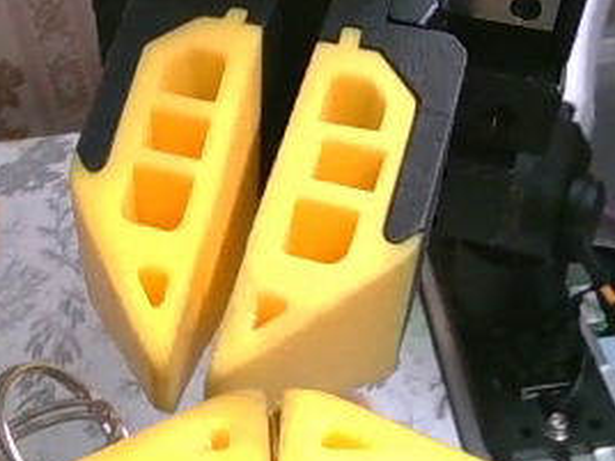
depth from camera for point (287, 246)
14.1 cm
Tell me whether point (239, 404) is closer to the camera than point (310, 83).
Yes
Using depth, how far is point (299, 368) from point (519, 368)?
39.6 cm
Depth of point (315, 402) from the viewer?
8.9 cm
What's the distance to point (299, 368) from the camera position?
13.7 cm
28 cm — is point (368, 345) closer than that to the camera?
Yes
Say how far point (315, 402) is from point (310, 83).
7.0 cm
